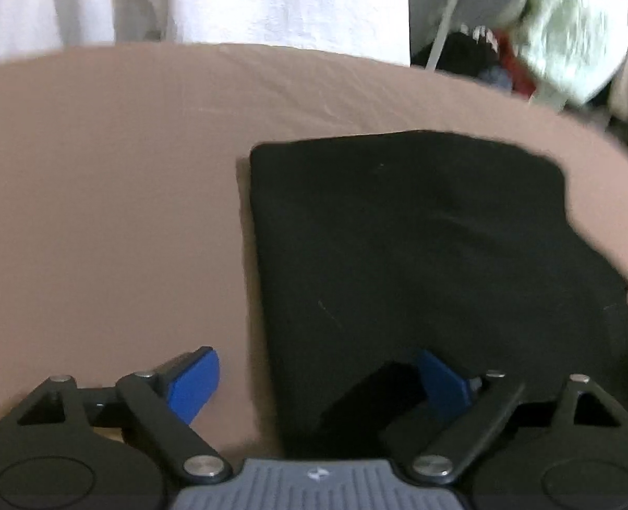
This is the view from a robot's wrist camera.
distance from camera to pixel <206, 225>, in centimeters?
21.6cm.
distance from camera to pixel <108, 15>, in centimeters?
50.9cm.
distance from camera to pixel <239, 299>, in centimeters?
18.6cm.
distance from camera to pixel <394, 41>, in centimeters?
62.2cm.
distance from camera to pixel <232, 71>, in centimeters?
38.9cm.
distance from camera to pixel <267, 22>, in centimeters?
56.9cm.
